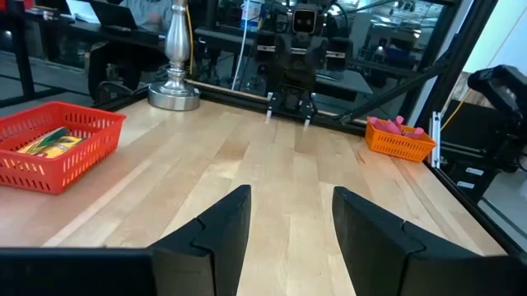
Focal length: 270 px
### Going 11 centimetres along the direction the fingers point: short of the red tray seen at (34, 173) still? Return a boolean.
true

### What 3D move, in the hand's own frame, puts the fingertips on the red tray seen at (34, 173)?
26.7 centimetres left, 6.7 centimetres down, 16.8 centimetres forward

